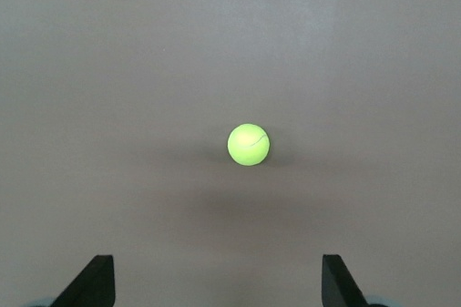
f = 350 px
Question: With depth held fixed, what translation aligns the gripper with the ball seen at [248, 143]? Answer in m. Not visible? Then just say missing.
Answer: 0.020 right, 0.008 up

